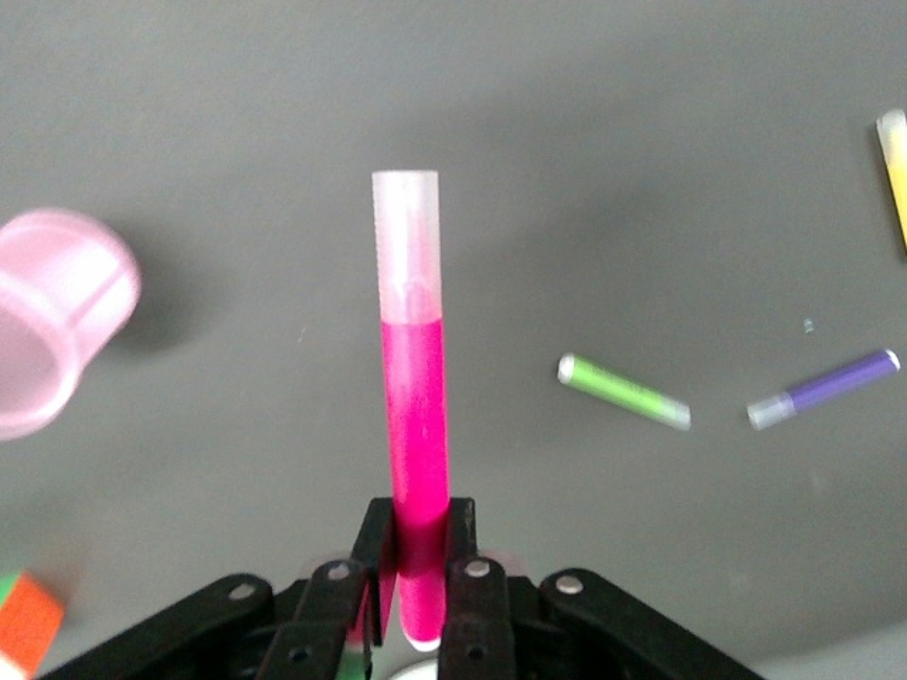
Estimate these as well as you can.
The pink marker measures 1.4 cm across.
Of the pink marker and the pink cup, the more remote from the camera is the pink cup.
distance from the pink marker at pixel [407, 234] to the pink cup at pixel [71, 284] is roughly 25.7 cm
